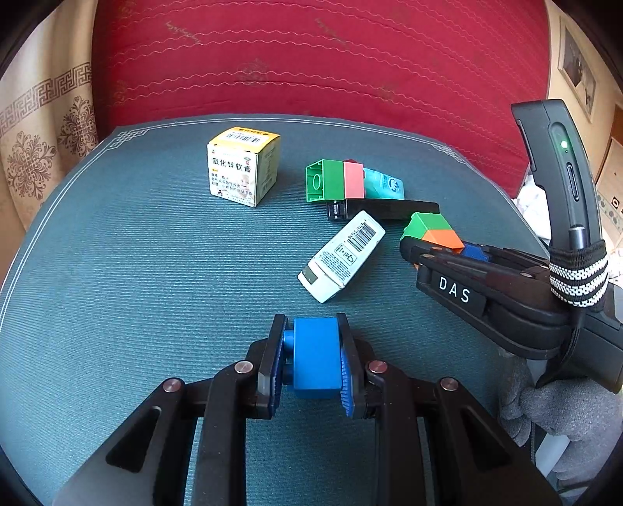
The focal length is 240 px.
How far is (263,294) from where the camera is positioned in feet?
0.463

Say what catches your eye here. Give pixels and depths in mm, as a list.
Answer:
- teal mat (136, 273): 133 mm
- blue brick (316, 358): 87 mm

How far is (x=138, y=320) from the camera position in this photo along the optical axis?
11.3 cm

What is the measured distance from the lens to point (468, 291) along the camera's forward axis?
7.8cm

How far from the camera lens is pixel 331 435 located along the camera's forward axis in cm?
9.3

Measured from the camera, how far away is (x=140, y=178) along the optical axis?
0.677 feet

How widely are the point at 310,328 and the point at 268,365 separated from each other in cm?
2.6

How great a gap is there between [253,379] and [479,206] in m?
0.360

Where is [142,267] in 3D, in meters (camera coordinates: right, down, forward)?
(-0.113, 0.004, 0.137)

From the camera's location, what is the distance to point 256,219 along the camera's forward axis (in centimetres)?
18.2

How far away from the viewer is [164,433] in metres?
0.042

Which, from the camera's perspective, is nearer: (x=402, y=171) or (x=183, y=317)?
(x=183, y=317)

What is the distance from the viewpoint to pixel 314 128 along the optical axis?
14.01 inches

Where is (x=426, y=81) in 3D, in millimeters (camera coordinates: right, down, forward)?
(308, -466, 432)

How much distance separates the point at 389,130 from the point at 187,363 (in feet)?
1.733

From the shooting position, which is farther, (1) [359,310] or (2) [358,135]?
(2) [358,135]

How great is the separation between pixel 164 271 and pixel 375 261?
5.82 inches

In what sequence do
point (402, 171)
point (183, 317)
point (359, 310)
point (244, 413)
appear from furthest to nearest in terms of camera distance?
point (402, 171) → point (359, 310) → point (183, 317) → point (244, 413)
